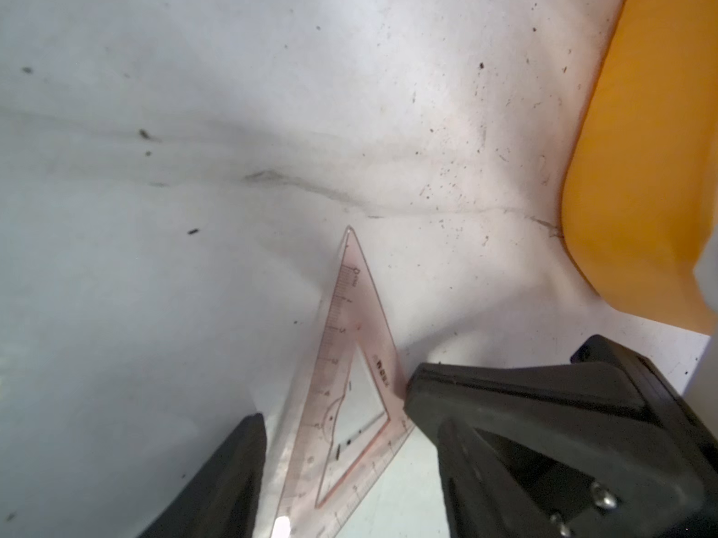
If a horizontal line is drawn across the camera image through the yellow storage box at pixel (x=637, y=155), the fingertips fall below it.
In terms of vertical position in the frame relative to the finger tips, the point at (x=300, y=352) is further up.
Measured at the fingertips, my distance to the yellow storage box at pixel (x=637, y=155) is 18.2 cm.
